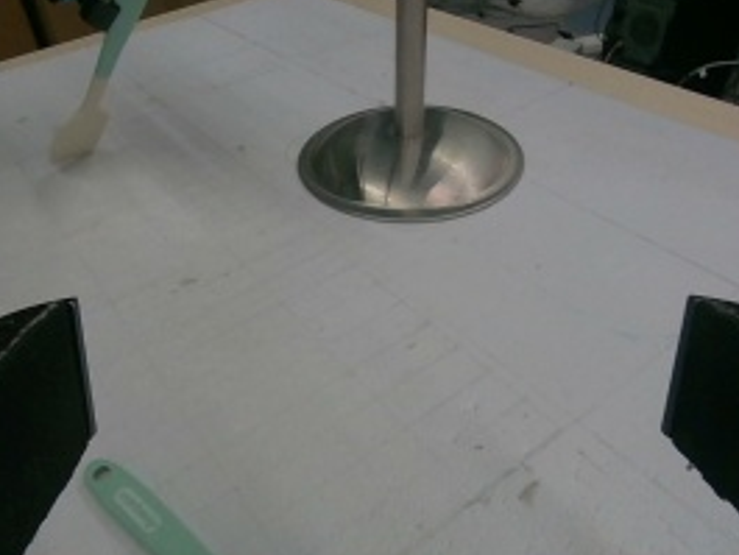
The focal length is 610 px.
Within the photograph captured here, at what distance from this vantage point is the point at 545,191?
1.237 ft

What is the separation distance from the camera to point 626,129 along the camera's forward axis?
43.2 cm

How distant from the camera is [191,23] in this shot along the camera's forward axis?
63.8 cm

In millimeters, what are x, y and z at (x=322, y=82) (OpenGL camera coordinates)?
(-41, 163, -511)

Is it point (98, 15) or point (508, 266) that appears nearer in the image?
point (508, 266)

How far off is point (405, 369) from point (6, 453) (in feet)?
0.71

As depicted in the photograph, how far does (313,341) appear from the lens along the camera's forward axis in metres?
0.29

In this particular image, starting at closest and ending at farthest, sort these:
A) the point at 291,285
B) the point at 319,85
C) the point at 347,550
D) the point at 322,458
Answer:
the point at 347,550
the point at 322,458
the point at 291,285
the point at 319,85

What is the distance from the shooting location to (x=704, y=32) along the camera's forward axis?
152.7 cm

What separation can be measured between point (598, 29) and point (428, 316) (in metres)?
2.17

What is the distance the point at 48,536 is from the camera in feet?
0.70

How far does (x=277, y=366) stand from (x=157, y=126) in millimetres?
274

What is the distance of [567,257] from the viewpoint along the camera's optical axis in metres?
0.33

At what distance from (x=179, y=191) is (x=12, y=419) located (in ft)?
1.13

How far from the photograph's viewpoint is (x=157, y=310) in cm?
30.6

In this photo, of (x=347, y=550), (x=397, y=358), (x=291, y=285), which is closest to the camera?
(x=347, y=550)

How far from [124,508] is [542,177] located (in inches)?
11.89

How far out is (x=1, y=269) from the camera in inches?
13.22

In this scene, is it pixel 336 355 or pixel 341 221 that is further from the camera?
pixel 341 221

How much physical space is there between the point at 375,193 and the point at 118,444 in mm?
206

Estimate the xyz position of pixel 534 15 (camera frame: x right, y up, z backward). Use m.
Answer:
(0.592, 0.954, -2.293)

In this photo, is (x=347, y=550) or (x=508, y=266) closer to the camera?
(x=347, y=550)

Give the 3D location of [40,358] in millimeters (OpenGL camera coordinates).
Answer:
(-41, -10, -72)
